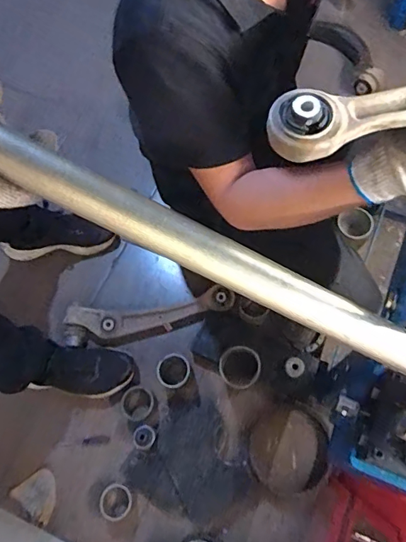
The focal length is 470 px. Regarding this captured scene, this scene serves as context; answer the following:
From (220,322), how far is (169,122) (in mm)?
559

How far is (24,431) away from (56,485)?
0.132 m

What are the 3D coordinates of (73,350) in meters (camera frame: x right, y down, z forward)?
(-0.271, 0.163, 1.031)

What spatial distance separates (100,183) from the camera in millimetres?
320

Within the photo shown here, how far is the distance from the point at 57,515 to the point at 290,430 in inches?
19.18

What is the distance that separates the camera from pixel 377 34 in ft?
4.540

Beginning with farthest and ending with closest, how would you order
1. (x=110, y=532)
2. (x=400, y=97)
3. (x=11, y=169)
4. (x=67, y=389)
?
(x=67, y=389) > (x=110, y=532) > (x=400, y=97) > (x=11, y=169)

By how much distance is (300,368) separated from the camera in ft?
3.266

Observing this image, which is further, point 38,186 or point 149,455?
point 149,455

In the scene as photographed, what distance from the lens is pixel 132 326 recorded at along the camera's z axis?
108.8 cm

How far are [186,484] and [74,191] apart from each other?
2.654 feet

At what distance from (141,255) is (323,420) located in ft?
1.867

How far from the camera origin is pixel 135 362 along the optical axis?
3.473ft

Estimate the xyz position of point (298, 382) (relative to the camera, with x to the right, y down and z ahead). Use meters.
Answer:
(0.203, 0.233, 1.002)

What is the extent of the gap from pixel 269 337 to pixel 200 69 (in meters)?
0.647

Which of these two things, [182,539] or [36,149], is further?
[182,539]

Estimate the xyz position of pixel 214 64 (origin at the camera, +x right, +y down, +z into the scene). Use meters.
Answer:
(0.014, -0.257, 0.566)

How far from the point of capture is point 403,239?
1106mm

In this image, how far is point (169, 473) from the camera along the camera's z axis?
982mm

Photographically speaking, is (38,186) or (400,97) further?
(400,97)

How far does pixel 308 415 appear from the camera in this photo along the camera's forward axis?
0.979 meters

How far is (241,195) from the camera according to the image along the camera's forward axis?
597 millimetres

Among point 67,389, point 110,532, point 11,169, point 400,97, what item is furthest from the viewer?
point 67,389
